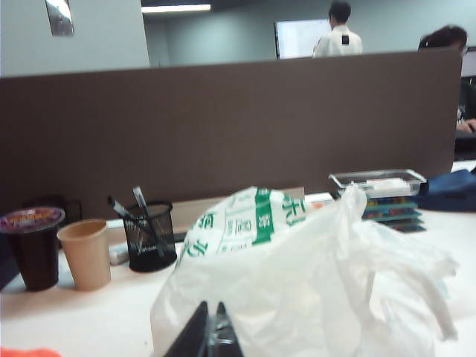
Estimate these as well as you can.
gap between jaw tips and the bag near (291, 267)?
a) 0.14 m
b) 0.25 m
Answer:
b
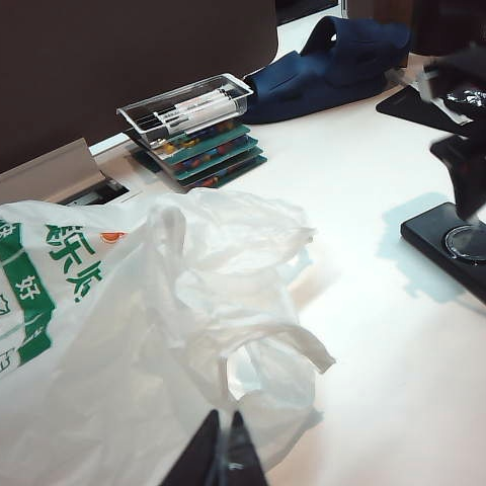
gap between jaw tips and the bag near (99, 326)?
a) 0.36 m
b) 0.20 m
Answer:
b
